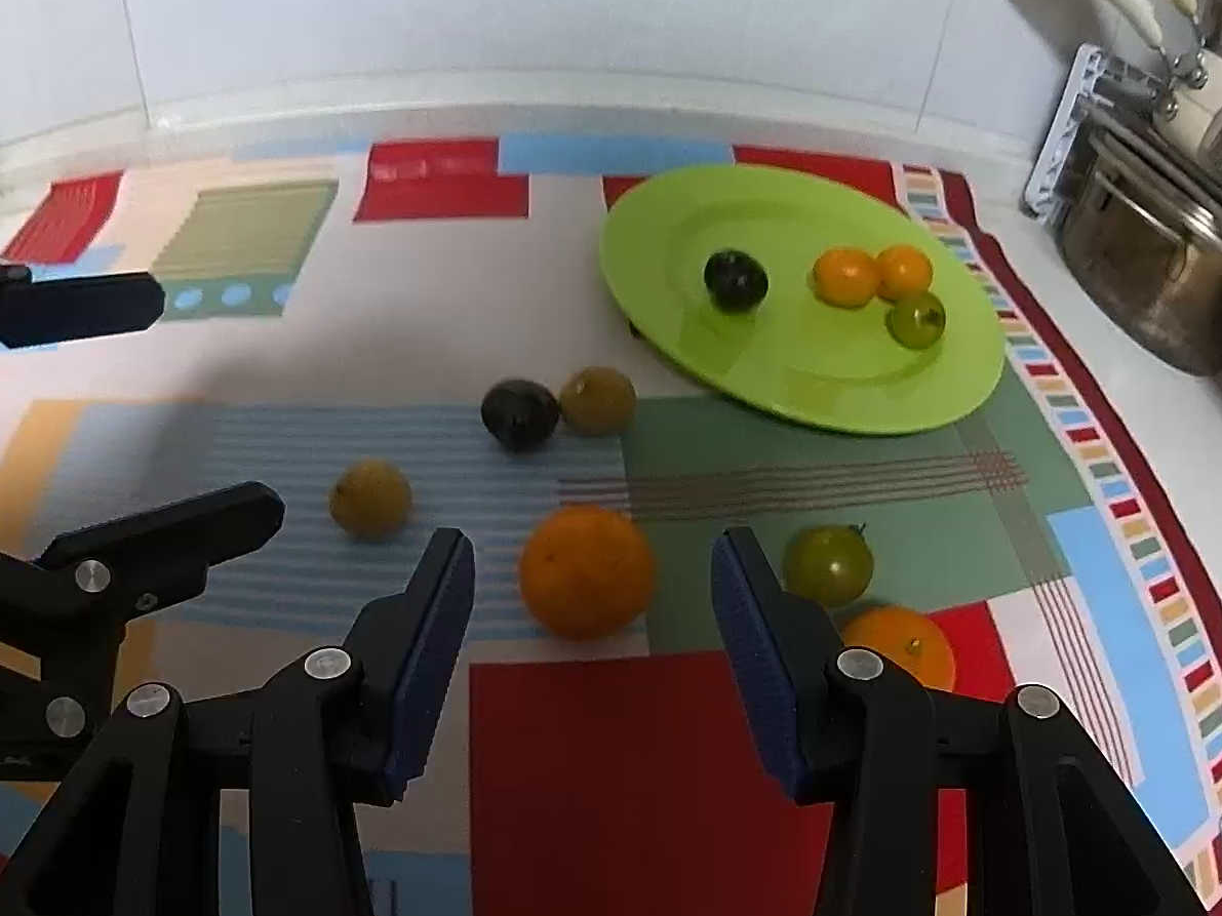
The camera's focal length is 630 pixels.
The answer for where the green plate at pixel (x=801, y=359) is vertically in the image relative to the orange at pixel (x=585, y=563) is up.
Judged by distance to the camera, the green plate at pixel (x=801, y=359) versus the orange at pixel (x=585, y=563) is farther.
Which way the orange at pixel (x=585, y=563) moves to reach the green plate at pixel (x=801, y=359), left or right in the image: right.
